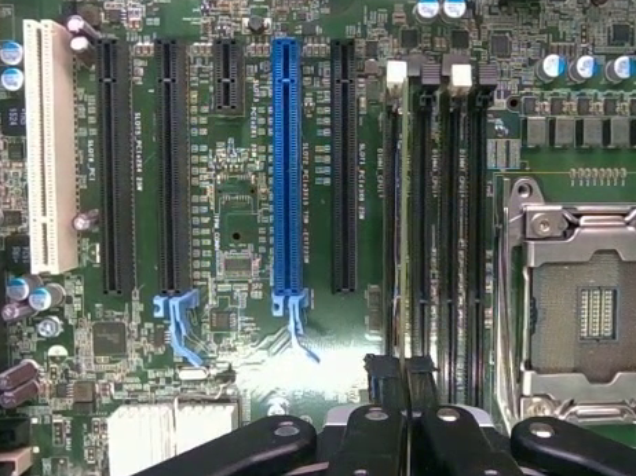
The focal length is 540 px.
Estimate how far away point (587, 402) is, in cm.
20.5
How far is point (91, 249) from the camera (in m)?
0.199
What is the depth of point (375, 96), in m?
0.200
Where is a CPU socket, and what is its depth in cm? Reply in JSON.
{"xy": [598, 321], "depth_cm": 20.6}
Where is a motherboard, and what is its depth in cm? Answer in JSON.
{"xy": [280, 161], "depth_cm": 19.4}
